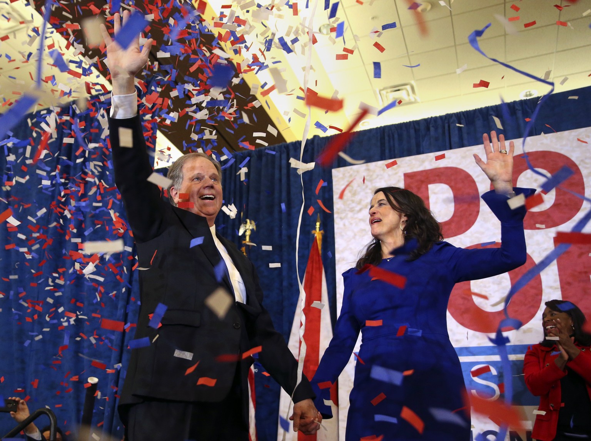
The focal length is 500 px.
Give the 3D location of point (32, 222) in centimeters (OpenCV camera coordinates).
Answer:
(-243, 2, 465)

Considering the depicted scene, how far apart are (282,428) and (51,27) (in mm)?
3343

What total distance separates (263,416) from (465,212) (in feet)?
7.09

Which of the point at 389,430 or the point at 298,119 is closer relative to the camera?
the point at 389,430

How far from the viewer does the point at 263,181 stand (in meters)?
4.58

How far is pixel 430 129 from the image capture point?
4129 mm

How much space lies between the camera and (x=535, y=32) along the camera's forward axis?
4012 millimetres

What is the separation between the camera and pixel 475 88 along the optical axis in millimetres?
4723

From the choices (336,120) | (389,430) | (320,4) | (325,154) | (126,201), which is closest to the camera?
(126,201)

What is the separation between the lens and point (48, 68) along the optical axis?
14.2 feet

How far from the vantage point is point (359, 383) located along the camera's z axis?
1668 mm

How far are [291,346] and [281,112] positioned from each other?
7.08 feet

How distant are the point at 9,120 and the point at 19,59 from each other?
3.77 m

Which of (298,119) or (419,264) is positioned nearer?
(419,264)

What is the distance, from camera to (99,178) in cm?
450

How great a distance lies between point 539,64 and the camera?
4352mm

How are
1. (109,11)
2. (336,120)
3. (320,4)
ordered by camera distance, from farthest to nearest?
(336,120), (320,4), (109,11)

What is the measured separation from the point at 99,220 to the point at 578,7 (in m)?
4.20

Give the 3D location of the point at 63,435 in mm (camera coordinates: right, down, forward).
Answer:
(-1731, 1604, 3760)

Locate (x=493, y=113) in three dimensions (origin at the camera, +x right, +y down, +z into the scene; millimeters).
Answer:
(1581, -856, 4023)

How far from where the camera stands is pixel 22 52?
13.8 ft

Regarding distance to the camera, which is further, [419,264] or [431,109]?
[431,109]

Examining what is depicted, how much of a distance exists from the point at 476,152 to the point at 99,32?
272 centimetres
